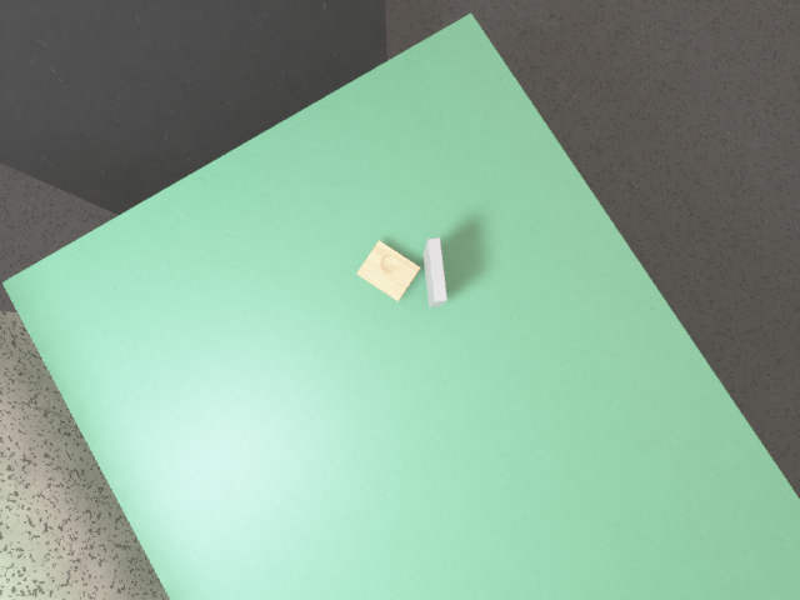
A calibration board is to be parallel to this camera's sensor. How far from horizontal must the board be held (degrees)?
about 5 deg
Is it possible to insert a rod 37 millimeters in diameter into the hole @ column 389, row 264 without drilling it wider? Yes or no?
no
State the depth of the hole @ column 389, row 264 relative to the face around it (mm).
about 6 millimeters
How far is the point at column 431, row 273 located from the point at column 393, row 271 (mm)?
about 89 millimeters
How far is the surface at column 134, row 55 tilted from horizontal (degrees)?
about 90 deg
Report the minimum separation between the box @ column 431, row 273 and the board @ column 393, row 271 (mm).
about 6 millimeters
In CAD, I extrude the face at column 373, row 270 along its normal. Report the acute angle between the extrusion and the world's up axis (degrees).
about 0 deg
